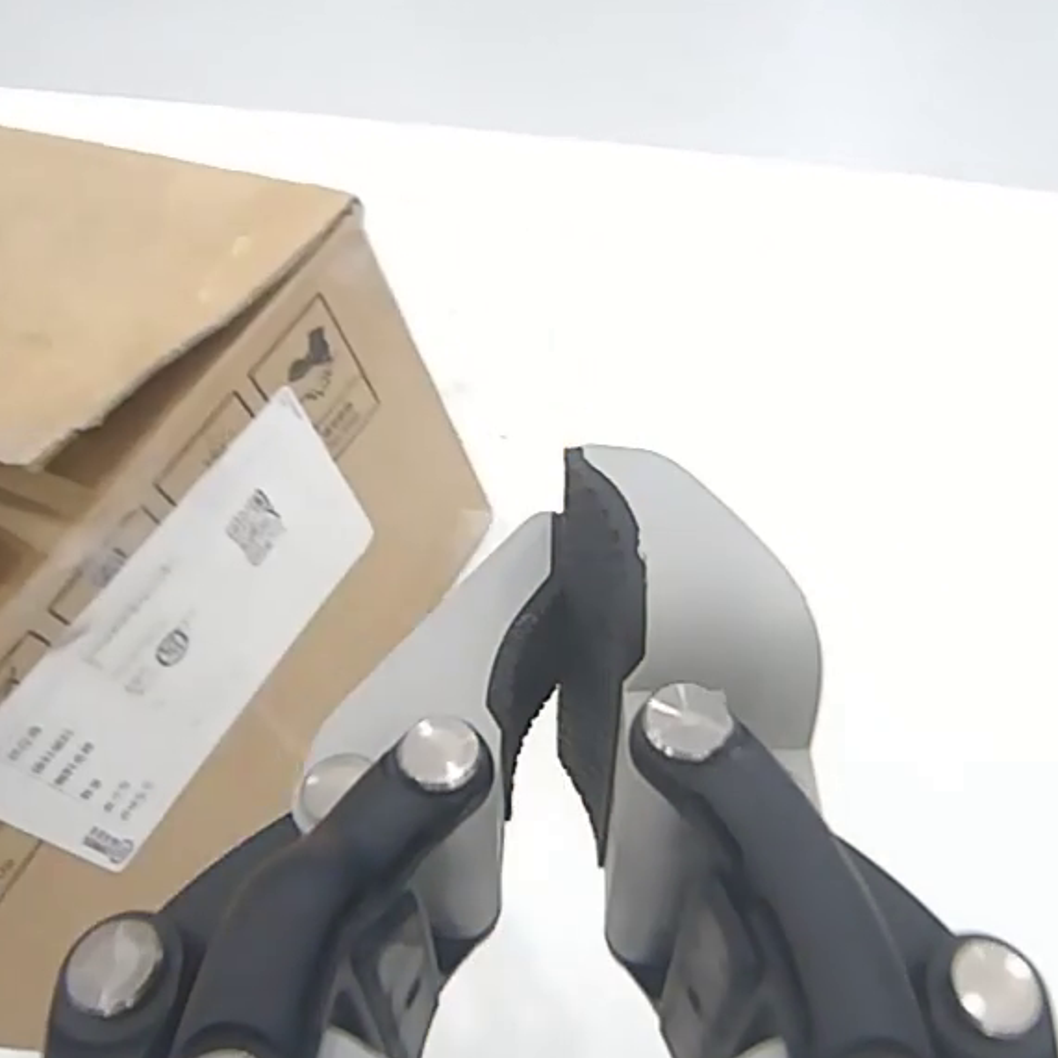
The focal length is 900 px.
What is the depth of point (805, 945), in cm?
6.8
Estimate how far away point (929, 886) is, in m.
0.276
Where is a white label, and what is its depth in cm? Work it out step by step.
Position in the image: (165, 630)
Edges: (21, 831), (340, 472)
Size in the image = √((340 - 21)² + (831 - 472)²) = 480 px
Real size ≈ 13.0 cm
Depth = focal length · real size / size in the image = 900 · 13.0 / 480 = 24.4 cm
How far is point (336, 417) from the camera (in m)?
0.276
